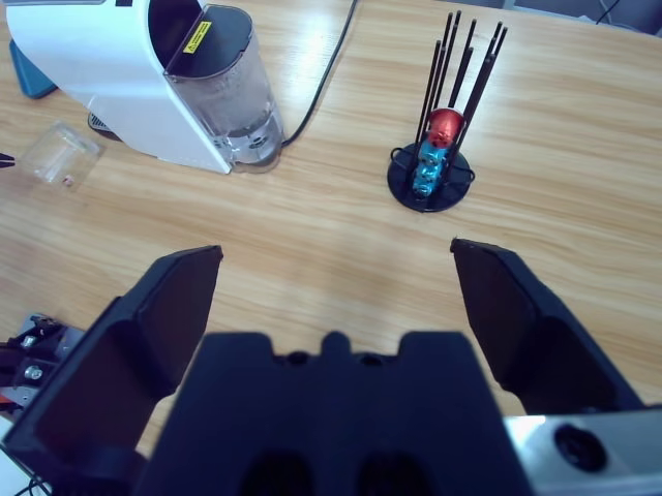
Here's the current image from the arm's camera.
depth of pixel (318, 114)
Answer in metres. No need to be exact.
~0.48 metres
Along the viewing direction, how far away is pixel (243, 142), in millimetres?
~389 millimetres
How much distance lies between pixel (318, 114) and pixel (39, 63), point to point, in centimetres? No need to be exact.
~34 centimetres
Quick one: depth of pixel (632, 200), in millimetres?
~390 millimetres
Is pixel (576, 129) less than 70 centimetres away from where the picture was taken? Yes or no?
Yes
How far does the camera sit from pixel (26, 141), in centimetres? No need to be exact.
~52 centimetres
